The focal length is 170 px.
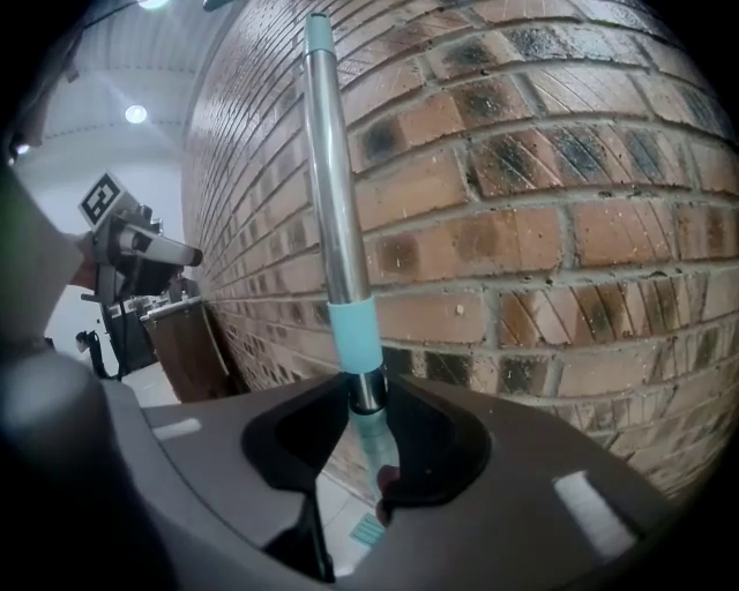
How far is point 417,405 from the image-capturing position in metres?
0.07

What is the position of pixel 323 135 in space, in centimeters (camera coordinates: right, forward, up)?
(-2.6, 7.5, 8.5)

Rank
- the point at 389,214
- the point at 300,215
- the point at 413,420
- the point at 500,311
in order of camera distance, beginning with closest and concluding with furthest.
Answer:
the point at 413,420 → the point at 500,311 → the point at 389,214 → the point at 300,215

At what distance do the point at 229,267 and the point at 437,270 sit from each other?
0.67 metres

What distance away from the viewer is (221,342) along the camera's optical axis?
3.642ft

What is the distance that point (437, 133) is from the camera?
0.364 feet

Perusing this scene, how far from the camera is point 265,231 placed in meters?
0.30

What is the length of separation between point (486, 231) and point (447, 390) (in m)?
0.12

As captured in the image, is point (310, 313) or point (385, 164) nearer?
point (385, 164)

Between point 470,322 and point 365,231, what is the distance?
0.14 meters

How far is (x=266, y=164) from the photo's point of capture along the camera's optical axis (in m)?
0.25

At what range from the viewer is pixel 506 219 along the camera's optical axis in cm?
10.6

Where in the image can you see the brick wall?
(544, 231)

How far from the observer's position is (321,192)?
0.271 feet

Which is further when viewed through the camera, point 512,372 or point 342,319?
point 512,372

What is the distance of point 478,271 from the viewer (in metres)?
0.13

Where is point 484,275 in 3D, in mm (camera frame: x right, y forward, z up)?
(91, 126, 12)

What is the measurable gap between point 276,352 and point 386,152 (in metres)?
0.49
